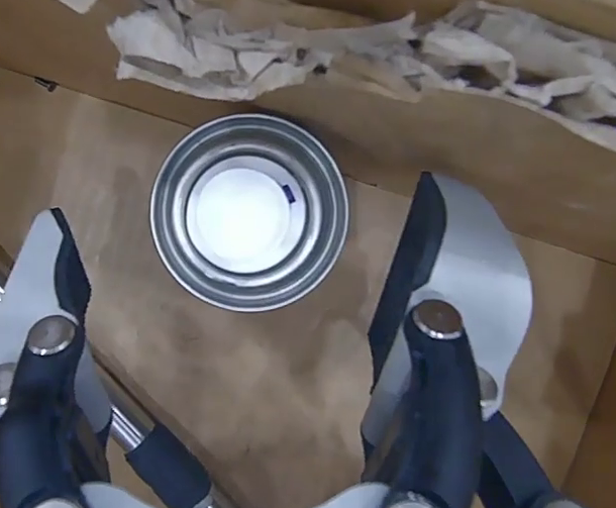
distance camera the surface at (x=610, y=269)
Close to 213 millimetres.
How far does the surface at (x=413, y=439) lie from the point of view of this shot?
Depth: 74 millimetres.
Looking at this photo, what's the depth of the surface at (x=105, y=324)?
The depth is 203 millimetres.
